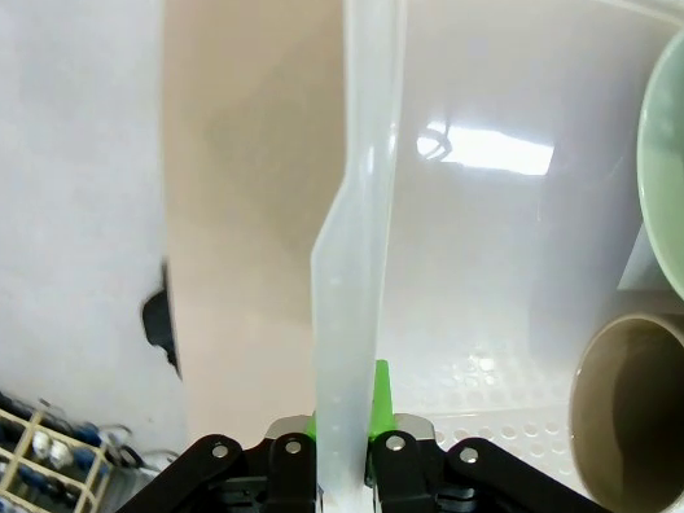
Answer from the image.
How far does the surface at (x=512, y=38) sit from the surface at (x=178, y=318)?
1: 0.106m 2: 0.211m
2

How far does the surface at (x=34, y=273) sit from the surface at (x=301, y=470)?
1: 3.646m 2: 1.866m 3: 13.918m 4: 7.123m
2

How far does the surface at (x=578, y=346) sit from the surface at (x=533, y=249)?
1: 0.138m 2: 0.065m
2

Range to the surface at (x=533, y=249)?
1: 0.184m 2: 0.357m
1

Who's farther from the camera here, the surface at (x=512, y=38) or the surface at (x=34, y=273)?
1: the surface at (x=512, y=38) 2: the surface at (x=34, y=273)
2

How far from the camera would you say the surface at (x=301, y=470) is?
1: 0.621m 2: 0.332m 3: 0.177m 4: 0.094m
4

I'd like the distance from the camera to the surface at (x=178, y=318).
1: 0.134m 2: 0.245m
2

